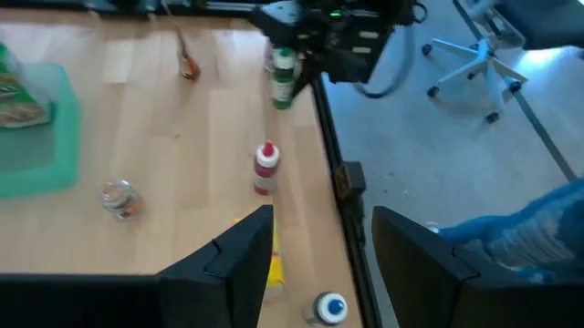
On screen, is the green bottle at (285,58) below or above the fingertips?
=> above
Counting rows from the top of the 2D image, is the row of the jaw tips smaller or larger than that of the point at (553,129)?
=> larger
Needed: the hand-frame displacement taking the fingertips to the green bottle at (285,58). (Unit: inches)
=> 1.0 inches left, 2.2 inches up, 13.3 inches forward
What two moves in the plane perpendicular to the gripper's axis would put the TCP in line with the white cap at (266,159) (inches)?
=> 1.8 inches left, 2.5 inches down
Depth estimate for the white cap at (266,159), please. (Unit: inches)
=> about 14.6 inches
